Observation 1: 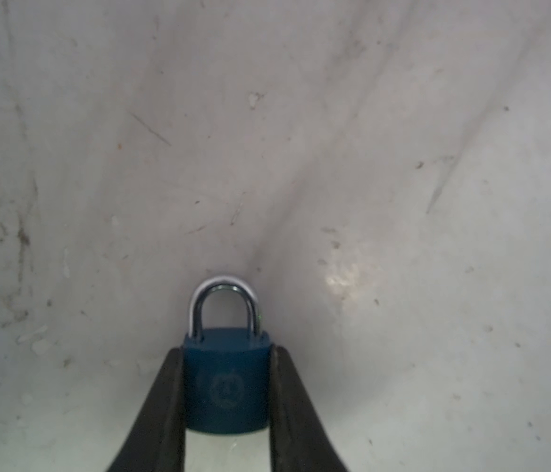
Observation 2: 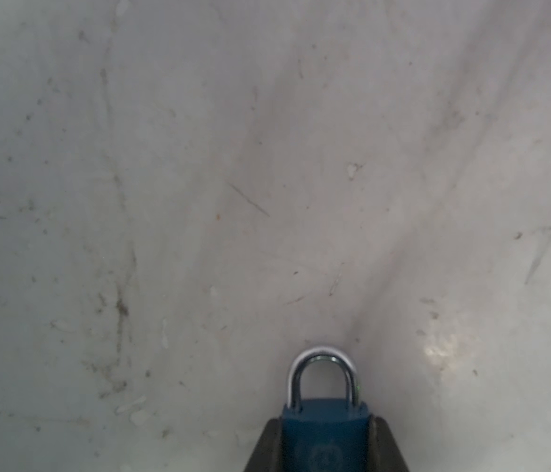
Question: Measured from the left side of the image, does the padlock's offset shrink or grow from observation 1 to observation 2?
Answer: grow

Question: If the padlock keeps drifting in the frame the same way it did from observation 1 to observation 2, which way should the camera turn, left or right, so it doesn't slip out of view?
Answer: right

